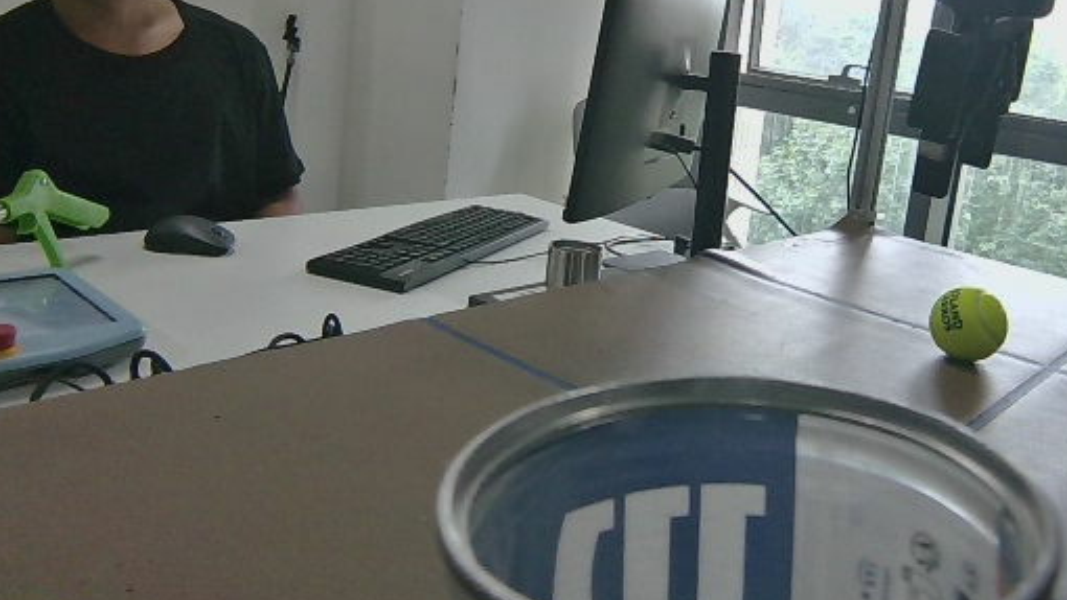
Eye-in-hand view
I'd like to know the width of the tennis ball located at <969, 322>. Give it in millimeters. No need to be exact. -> 66 millimetres
